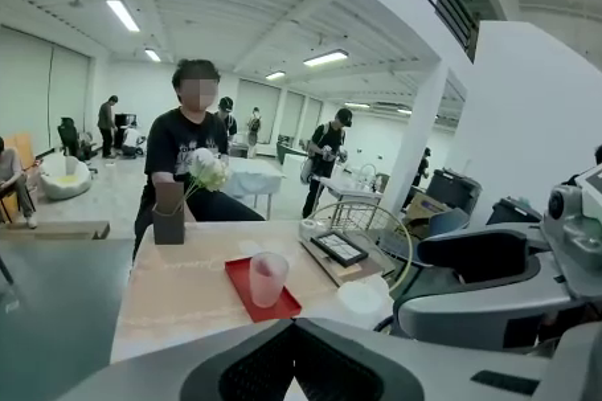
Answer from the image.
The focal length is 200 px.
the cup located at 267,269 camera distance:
38.7 centimeters
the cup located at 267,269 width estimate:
6.4 centimeters
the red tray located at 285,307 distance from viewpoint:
39.9 centimeters
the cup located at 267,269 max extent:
10.8 centimeters
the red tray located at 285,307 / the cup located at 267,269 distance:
9.3 centimeters
